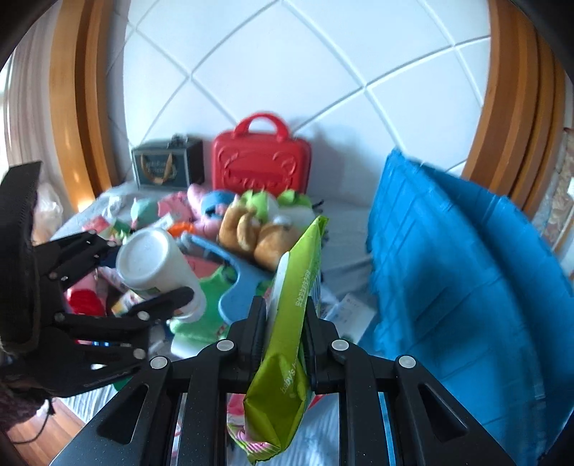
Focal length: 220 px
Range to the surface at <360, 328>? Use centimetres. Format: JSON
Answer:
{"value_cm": 37}
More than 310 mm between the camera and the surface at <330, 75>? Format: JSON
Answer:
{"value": true}
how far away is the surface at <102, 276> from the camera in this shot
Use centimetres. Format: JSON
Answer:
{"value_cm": 36}
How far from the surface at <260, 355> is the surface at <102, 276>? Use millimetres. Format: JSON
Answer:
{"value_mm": 477}
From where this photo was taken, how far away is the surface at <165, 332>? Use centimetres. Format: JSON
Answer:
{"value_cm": 32}
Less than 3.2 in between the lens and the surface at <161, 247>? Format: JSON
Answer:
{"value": false}
